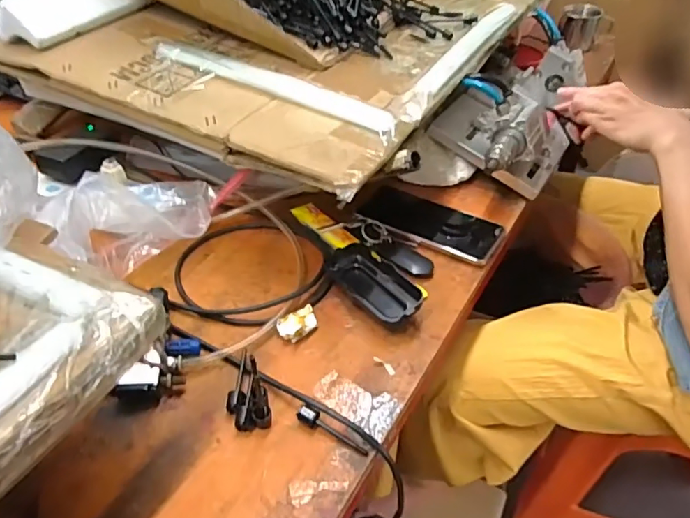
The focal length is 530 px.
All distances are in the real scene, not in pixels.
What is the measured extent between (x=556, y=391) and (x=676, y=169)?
10.54 inches

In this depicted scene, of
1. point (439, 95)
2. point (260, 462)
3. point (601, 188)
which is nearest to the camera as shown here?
point (260, 462)

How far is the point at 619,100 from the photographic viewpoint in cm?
62.6

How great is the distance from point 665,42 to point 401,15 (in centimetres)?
151.9

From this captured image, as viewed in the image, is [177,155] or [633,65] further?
[633,65]

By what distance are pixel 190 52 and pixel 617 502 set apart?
1.149 metres

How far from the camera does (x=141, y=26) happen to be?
2.284ft

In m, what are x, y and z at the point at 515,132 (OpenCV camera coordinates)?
(0.203, -0.151, 0.646)

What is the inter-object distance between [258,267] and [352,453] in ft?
0.784

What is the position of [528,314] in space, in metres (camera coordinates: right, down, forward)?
(0.218, 0.066, 0.649)

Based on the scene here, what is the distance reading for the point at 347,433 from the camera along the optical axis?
1.401ft

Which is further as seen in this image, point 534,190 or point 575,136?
point 575,136

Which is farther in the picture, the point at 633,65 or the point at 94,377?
the point at 633,65

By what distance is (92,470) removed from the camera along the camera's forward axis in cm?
39.7

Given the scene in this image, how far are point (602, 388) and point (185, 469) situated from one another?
44.2cm

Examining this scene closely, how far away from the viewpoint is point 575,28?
3.426 feet

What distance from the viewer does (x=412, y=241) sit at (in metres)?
0.605

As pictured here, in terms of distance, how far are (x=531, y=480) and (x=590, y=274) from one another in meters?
0.401

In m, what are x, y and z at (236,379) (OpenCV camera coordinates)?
(-0.096, 0.106, 0.460)

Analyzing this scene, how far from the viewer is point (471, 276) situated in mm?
572

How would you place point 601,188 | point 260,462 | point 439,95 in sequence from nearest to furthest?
point 260,462
point 439,95
point 601,188

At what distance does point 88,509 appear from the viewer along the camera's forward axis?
0.375 m

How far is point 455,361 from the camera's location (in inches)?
23.05
